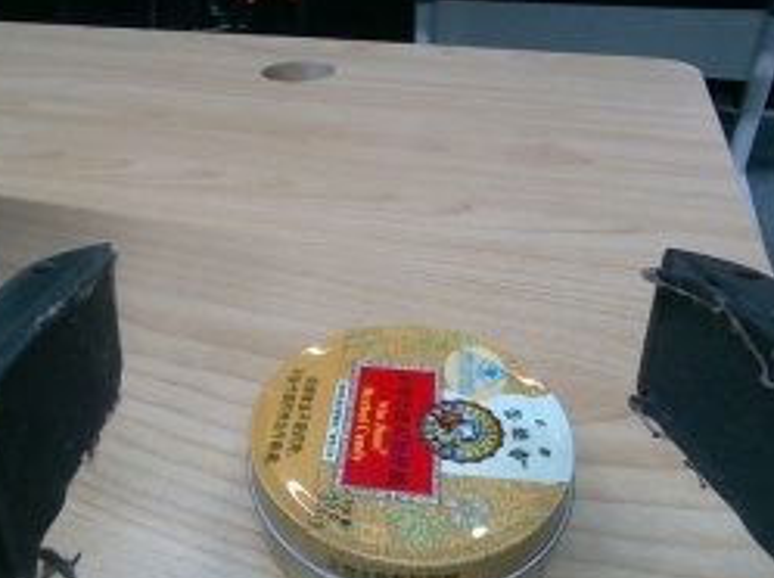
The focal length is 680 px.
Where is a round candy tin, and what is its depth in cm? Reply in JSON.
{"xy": [411, 449], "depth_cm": 14.3}
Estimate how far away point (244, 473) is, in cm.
17.0
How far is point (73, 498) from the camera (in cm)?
16.5
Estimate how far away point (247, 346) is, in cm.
21.3
